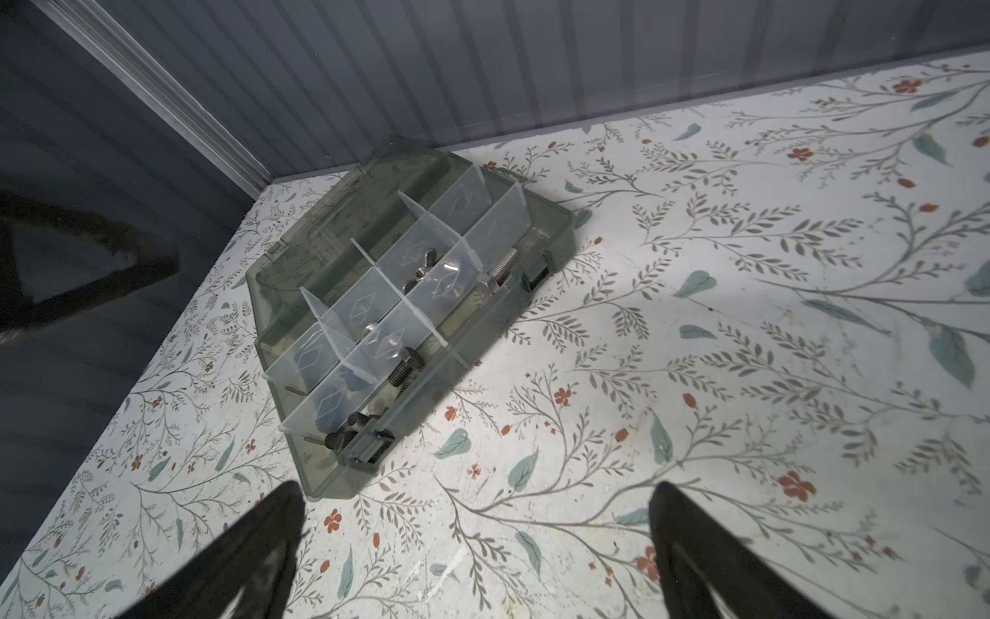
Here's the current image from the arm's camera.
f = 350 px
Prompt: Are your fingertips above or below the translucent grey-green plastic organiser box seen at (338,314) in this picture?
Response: below

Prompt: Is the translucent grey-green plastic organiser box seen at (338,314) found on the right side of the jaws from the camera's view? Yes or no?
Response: no

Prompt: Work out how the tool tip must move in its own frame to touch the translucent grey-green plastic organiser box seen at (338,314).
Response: left: 0.133 metres; down: 0.078 metres; forward: 0.242 metres

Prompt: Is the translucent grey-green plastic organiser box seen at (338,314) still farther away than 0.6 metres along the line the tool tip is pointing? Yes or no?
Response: no

